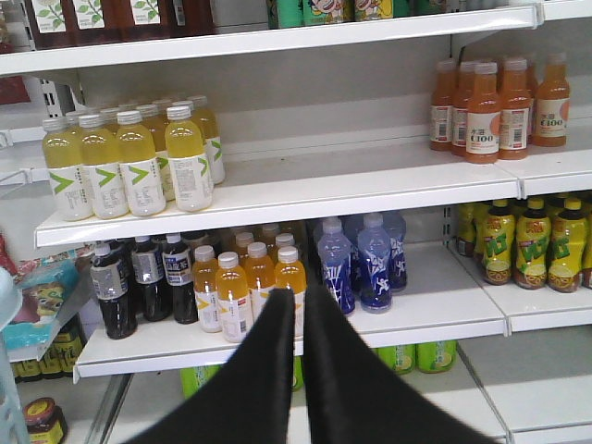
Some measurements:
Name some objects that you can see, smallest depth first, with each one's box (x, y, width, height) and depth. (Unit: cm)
yellow juice bottle: [79, 115, 50, 104]; 80.2 cm
yellow juice bottle: [42, 117, 50, 104]; 80.2 cm
yellow juice bottle: [117, 110, 49, 106]; 80.4 cm
yellow juice bottle: [166, 106, 47, 106]; 82.2 cm
yellow juice bottle: [188, 95, 38, 89]; 89.8 cm
orange juice bottle: [465, 62, 36, 102]; 91.3 cm
yellow juice bottle: [275, 246, 32, 91]; 91.7 cm
orange juice bottle: [499, 57, 33, 103]; 92.1 cm
orange juice bottle: [244, 242, 32, 78]; 93.5 cm
yellow juice bottle: [216, 252, 37, 90]; 94.6 cm
blue bottle: [317, 217, 38, 97]; 96.2 cm
black bottle: [90, 243, 47, 96]; 96.2 cm
orange juice bottle: [451, 61, 26, 95]; 96.9 cm
blue bottle: [358, 213, 34, 101]; 97.6 cm
black bottle: [163, 233, 35, 91]; 97.6 cm
orange juice bottle: [533, 53, 37, 93]; 98.1 cm
black bottle: [131, 236, 41, 86]; 99.4 cm
orange juice bottle: [430, 58, 26, 93]; 102.7 cm
blue bottle: [383, 210, 24, 83]; 102.8 cm

